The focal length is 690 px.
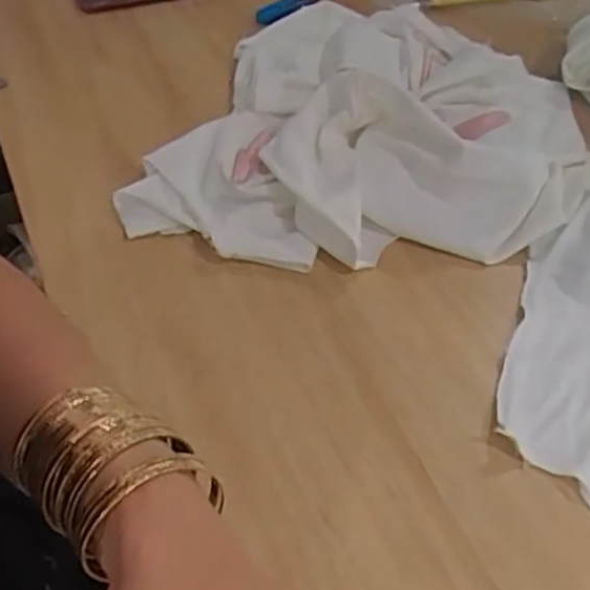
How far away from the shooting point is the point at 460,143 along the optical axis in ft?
1.788

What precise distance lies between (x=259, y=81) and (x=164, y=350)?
13.27 inches

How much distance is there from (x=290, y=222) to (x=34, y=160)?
26.7 cm

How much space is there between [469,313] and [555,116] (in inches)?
11.21

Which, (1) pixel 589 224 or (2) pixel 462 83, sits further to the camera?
(2) pixel 462 83

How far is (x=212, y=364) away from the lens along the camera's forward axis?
50.7cm

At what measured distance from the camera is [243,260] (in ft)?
1.855

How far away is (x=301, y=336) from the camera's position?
0.513 m

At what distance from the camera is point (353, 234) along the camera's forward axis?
0.539 m

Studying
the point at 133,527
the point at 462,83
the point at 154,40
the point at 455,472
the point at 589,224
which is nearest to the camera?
the point at 133,527

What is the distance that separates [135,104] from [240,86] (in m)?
0.113

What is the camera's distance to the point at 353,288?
54.9cm

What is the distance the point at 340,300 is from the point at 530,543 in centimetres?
21.8

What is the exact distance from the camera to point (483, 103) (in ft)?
2.124

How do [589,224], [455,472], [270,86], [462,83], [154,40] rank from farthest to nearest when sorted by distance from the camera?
[154,40] > [270,86] > [462,83] > [589,224] > [455,472]

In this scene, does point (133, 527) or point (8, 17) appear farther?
point (8, 17)

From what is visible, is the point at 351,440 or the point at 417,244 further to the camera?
the point at 417,244

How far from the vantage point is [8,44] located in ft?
2.754

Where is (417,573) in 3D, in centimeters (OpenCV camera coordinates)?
(7.1, 16.0, 40.4)

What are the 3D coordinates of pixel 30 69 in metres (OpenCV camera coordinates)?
(-0.301, -0.259, 0.798)

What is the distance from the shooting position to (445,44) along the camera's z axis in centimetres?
66.4

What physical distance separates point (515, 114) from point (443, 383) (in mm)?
317

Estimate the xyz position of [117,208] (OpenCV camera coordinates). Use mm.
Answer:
(-154, -76, 610)
